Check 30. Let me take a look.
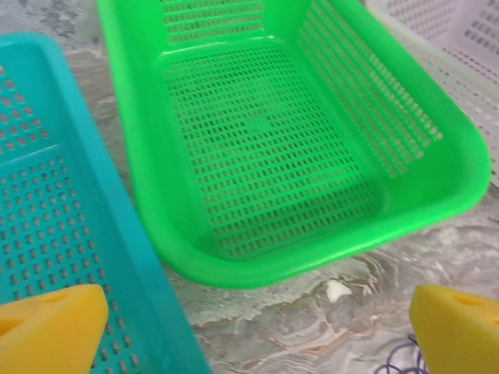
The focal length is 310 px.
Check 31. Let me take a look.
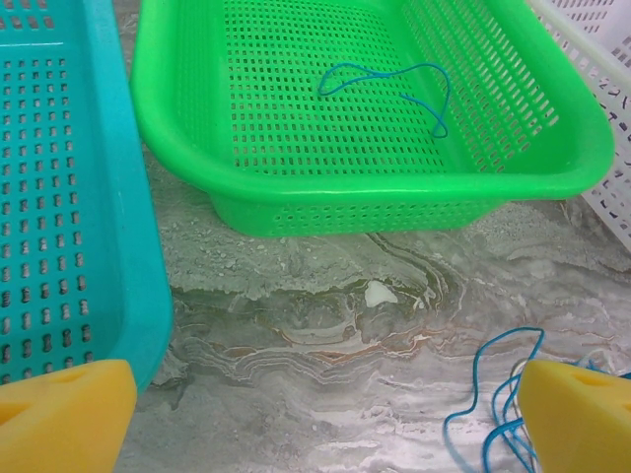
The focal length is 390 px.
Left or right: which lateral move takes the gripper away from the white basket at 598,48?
left

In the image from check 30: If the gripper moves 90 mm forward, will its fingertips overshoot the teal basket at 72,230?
No.

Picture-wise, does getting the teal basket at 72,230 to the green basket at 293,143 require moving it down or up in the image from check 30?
up

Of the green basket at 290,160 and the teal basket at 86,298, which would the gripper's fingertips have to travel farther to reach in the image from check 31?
green basket

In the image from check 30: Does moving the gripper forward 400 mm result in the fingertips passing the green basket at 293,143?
Yes.

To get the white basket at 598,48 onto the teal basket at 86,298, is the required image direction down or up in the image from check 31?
down

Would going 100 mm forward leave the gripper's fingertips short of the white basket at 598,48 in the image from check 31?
Yes.

